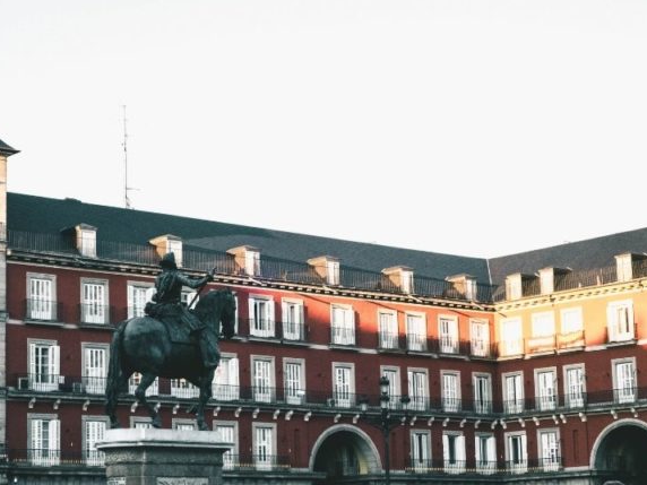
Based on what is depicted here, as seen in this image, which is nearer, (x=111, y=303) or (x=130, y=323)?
(x=130, y=323)

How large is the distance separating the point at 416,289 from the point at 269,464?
12.9m

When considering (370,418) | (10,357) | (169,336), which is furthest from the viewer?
(370,418)

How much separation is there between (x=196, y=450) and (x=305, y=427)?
45748 millimetres

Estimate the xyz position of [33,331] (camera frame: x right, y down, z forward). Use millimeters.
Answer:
(-11818, 3645, 63289)

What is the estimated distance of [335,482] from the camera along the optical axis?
74991mm

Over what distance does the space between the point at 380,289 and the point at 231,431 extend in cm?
1158

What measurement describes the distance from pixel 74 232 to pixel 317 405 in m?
14.6

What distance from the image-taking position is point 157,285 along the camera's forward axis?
2732 centimetres

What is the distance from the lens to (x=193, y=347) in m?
27.2

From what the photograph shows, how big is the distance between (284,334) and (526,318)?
13.9 metres

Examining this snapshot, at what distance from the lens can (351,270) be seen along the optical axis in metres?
76.8

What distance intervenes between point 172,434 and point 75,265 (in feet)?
129

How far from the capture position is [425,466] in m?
76.0

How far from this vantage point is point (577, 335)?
7613 centimetres

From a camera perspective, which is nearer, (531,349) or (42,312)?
(42,312)

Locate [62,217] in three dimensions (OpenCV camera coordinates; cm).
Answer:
(-1139, -108, 6785)

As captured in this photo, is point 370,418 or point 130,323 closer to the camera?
point 130,323

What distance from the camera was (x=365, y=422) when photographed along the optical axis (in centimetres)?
7474

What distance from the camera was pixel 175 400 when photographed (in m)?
66.6

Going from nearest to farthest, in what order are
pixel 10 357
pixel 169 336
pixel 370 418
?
pixel 169 336, pixel 10 357, pixel 370 418

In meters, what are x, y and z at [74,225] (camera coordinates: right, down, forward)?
(-10.84, -0.73, 67.50)

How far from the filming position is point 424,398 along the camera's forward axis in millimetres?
77032
